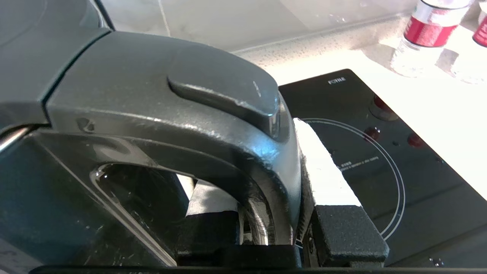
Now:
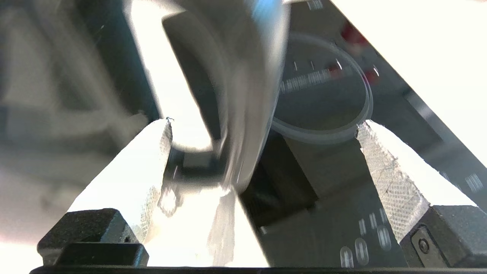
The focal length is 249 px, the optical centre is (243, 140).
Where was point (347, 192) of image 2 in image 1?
out of view
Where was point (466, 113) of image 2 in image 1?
out of view
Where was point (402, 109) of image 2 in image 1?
[441, 203]
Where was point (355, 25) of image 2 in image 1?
[376, 95]
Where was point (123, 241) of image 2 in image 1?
on the gripper
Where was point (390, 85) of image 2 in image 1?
[423, 169]
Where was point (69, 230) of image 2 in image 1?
on the gripper
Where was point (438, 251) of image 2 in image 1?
on the gripper
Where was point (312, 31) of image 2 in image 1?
[324, 110]
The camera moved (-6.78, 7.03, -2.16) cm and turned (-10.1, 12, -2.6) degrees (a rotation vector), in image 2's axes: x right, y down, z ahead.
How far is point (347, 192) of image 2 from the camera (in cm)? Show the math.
In image 1: out of view, so can't triangulate
Depth ≈ 27.4 cm
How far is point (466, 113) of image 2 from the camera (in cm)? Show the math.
In image 1: out of view, so can't triangulate
Depth ≈ 38.1 cm
